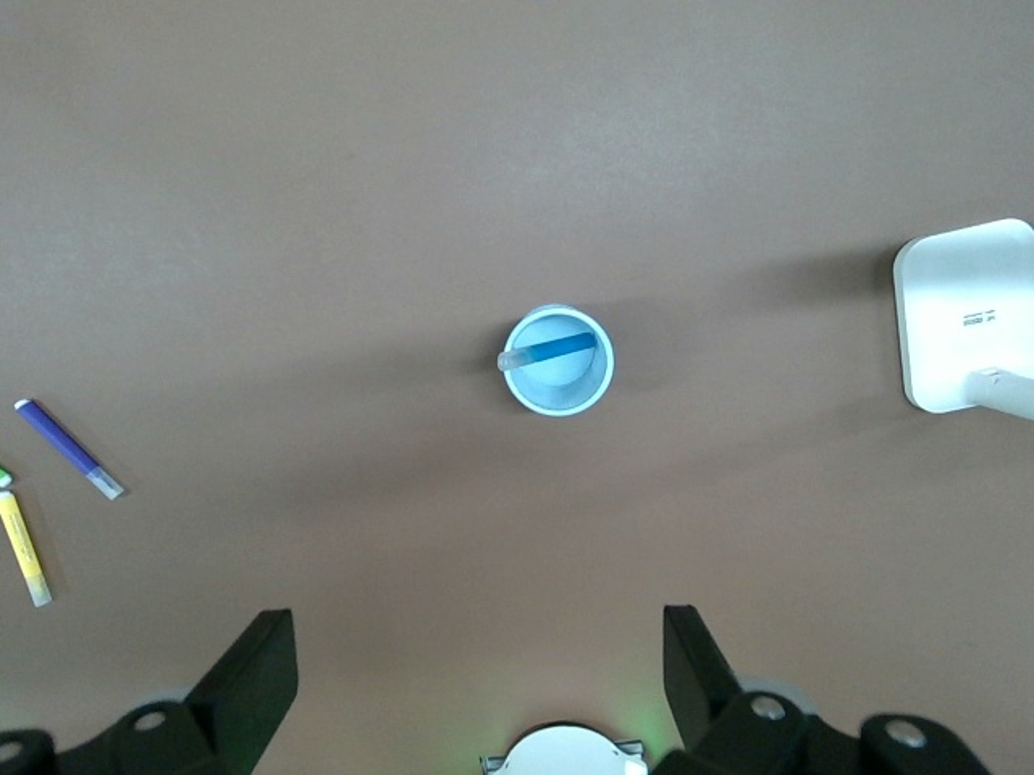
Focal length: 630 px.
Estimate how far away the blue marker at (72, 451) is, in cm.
60.7
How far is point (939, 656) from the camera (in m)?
0.672
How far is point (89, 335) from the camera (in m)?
0.613
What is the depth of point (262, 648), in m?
0.131
